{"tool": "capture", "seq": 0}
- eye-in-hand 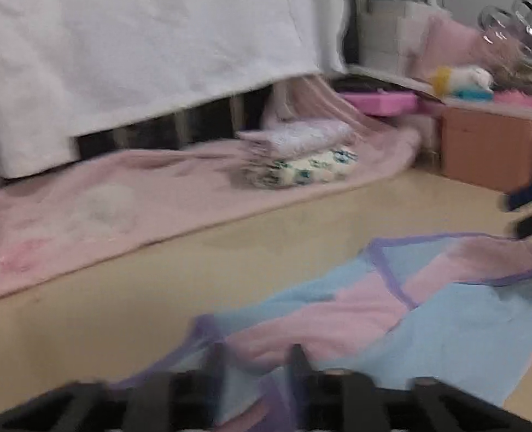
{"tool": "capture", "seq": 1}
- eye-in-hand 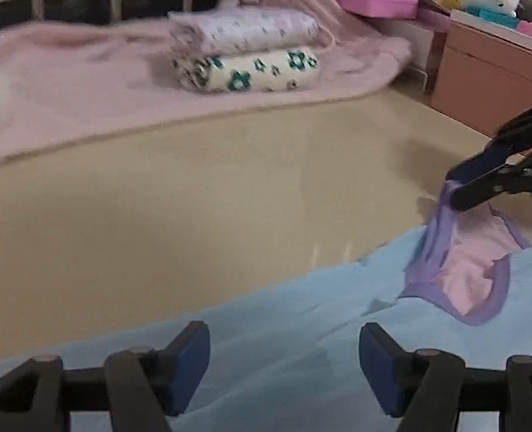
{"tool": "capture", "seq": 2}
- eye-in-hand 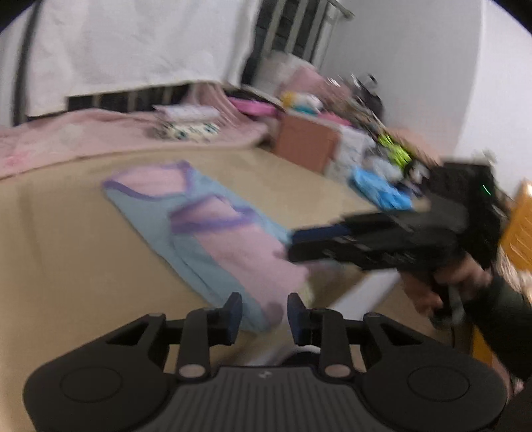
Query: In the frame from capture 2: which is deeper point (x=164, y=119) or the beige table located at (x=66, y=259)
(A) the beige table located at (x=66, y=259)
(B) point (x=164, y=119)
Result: B
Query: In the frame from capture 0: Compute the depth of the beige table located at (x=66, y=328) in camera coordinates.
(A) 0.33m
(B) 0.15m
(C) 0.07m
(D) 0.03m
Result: A
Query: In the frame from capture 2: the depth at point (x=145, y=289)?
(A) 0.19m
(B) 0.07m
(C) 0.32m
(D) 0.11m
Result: A
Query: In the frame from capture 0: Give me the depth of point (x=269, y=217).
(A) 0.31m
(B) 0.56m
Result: B
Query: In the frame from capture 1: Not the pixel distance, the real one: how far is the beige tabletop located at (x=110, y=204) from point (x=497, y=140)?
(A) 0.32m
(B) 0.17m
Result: A
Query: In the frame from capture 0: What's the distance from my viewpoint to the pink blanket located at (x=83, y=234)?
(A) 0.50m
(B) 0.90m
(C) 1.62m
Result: A
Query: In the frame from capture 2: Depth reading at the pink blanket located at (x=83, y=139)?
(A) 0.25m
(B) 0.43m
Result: B
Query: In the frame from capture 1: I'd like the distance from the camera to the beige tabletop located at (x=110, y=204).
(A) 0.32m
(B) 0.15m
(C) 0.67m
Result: A
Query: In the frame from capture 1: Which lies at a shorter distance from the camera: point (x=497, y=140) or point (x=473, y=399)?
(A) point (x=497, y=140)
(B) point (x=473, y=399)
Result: B
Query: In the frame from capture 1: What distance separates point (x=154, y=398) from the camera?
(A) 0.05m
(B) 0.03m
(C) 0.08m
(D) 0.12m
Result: C
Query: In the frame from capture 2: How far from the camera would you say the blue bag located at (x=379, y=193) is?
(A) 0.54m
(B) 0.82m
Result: A
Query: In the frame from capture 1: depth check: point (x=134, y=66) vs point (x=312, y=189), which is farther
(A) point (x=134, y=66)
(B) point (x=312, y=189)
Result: A
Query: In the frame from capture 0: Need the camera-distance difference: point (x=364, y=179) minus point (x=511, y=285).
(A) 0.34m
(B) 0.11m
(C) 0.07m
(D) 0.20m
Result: A
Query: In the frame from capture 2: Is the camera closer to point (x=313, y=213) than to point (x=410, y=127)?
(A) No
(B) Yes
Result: B
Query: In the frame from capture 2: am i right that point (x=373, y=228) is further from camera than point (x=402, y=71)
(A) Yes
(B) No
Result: B
